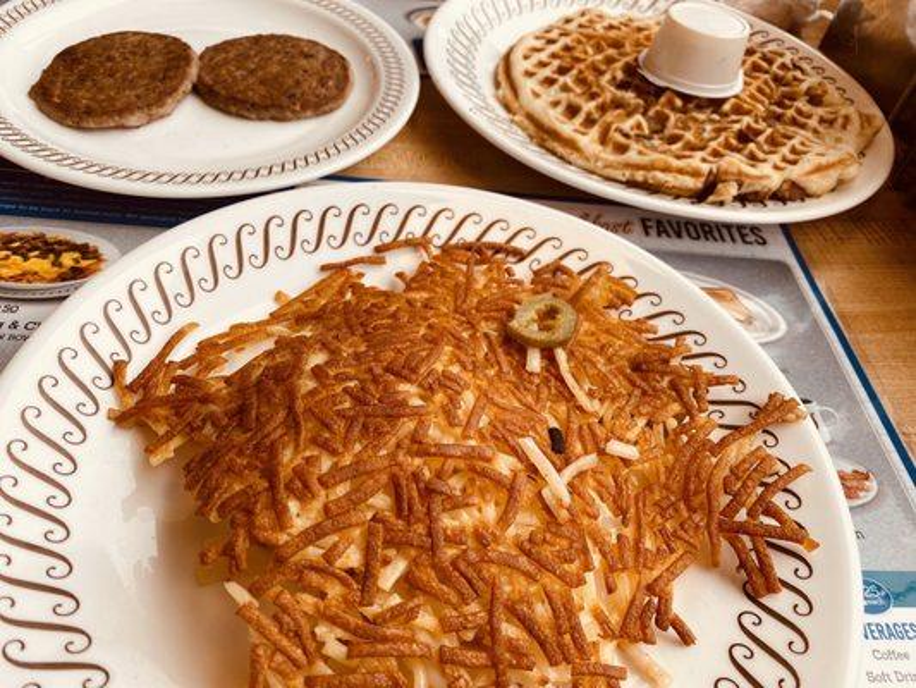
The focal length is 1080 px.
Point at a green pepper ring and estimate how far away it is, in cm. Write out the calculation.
Position in the image: (543, 322)
Opposite edges: (509, 327), (578, 317)
Span in the image = √((578 - 509)² + (327 - 317)²) = 70 px
True span ≈ 2.5 cm
Distance from the camera = focal length × true span / span in the image = 1080 × 2.5 / 70 = 38.6 cm
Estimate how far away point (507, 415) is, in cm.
35.7
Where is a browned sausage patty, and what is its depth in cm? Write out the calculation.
Position in the image: (116, 79)
Opposite edges: (31, 97), (196, 64)
Span in the image = √((196 - 31)² + (97 - 64)²) = 168 px
True span ≈ 7.7 cm
Distance from the camera = focal length × true span / span in the image = 1080 × 7.7 / 168 = 49.5 cm
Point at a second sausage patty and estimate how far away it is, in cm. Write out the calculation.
Position in the image: (274, 78)
Opposite edges: (198, 76), (349, 79)
Span in the image = √((349 - 198)² + (79 - 76)²) = 151 px
True span ≈ 7.3 cm
Distance from the camera = focal length × true span / span in the image = 1080 × 7.3 / 151 = 52.2 cm
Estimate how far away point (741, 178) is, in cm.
49.8
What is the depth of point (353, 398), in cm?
35.1
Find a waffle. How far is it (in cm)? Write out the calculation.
Position in the image: (679, 128)
Opposite edges: (497, 76), (858, 155)
Span in the image = √((858 - 497)² + (155 - 76)²) = 370 px
True span ≈ 18.6 cm
Distance from the camera = focal length × true span / span in the image = 1080 × 18.6 / 370 = 54.3 cm
